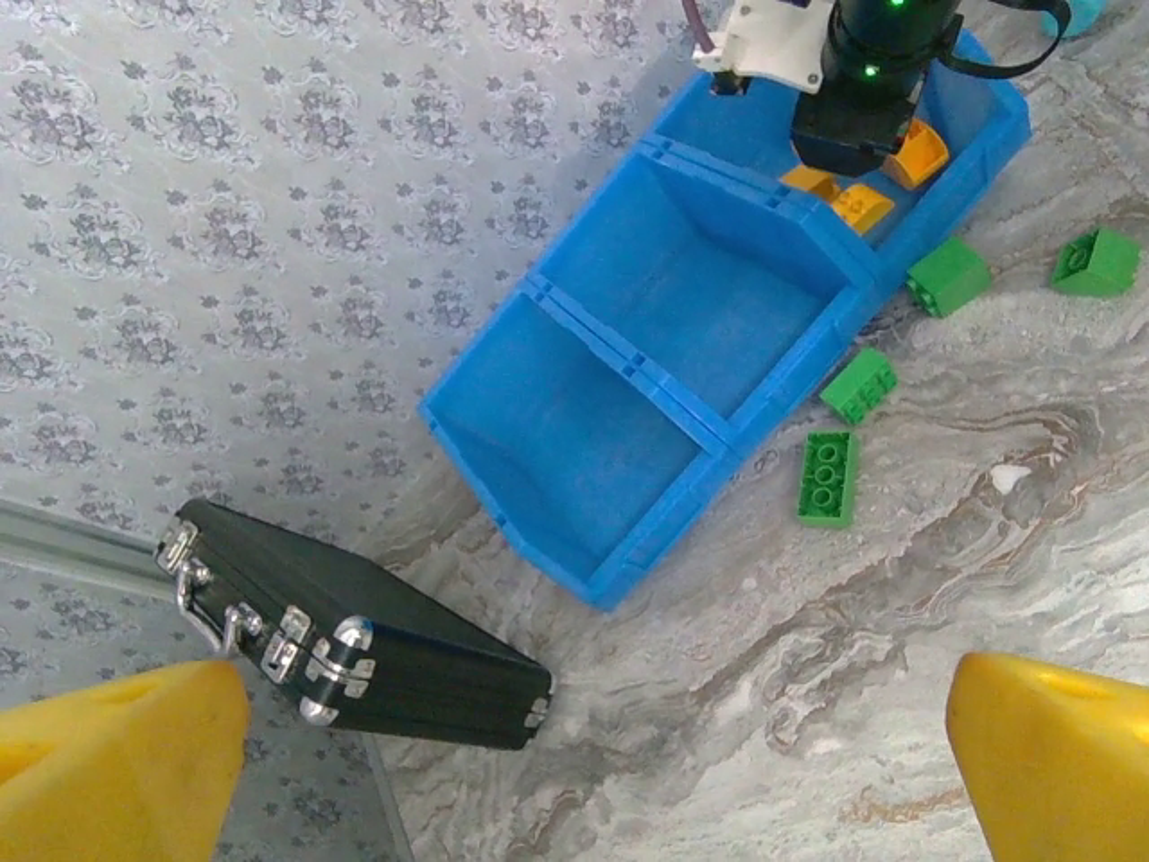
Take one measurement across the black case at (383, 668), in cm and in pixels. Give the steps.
Physical span ≈ 32.3 cm
Endpoints: (166, 534), (513, 748)
Span in the image = sqrt((513 - 166)^2 + (748 - 534)^2) = 408 px
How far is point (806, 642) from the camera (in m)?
0.464
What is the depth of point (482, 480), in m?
0.547
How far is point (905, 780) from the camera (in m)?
0.401
